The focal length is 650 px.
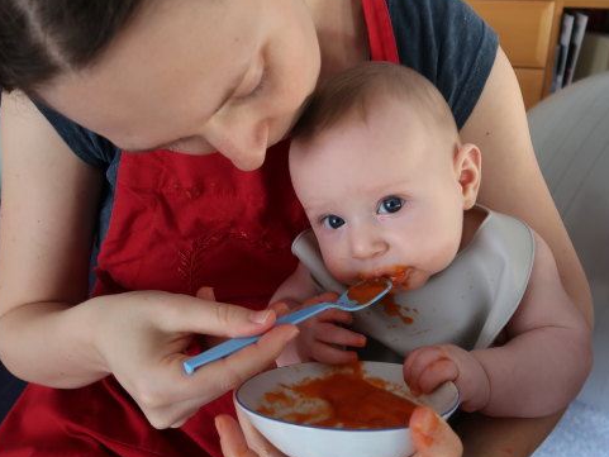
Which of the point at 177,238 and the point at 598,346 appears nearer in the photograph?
the point at 177,238

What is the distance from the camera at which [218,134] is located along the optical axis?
605 mm

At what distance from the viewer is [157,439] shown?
0.88 metres

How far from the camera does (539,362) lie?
2.47ft

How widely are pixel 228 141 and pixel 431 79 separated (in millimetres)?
416

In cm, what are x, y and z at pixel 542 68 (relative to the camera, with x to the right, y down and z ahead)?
(95, -64, 255)

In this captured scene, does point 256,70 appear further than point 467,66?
No

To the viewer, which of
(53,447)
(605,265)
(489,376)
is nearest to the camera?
(489,376)

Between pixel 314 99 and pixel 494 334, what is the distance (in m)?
0.36

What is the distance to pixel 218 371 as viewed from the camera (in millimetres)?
639

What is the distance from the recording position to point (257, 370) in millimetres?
642

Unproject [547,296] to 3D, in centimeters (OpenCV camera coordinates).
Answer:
(31, 9, 81)

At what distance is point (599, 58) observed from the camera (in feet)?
8.50

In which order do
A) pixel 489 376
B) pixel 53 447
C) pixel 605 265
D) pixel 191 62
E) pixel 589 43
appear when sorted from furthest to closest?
pixel 589 43 > pixel 605 265 > pixel 53 447 > pixel 489 376 > pixel 191 62

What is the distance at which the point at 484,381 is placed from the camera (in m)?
0.72

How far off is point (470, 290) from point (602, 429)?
964 millimetres

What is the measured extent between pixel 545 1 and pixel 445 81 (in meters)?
1.77

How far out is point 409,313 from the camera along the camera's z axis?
84cm

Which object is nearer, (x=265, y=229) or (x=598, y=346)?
(x=265, y=229)

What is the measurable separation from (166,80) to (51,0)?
101 millimetres

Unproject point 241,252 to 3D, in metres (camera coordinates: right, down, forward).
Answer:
(-0.09, 0.03, 0.93)

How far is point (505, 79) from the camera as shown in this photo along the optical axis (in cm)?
94

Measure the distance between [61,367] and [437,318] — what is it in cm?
47
